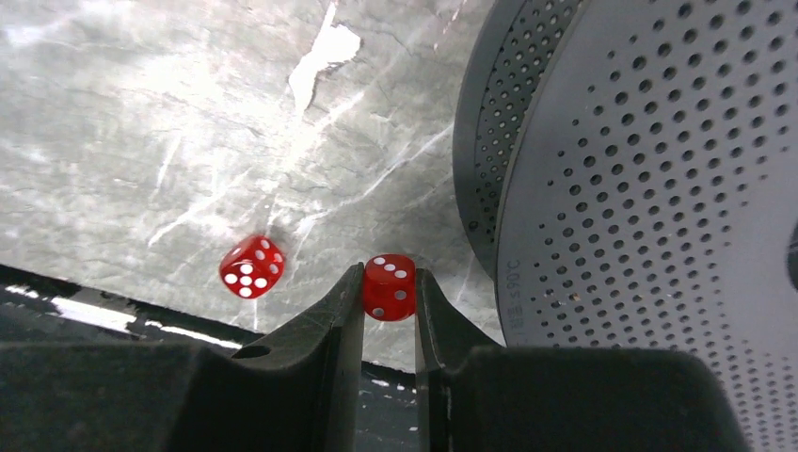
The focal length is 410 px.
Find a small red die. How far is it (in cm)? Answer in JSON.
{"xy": [253, 263], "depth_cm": 14.9}
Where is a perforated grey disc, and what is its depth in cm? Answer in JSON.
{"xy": [649, 220], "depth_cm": 9.0}
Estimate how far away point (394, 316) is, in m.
0.152
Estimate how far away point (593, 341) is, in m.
0.108
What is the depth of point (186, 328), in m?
0.183
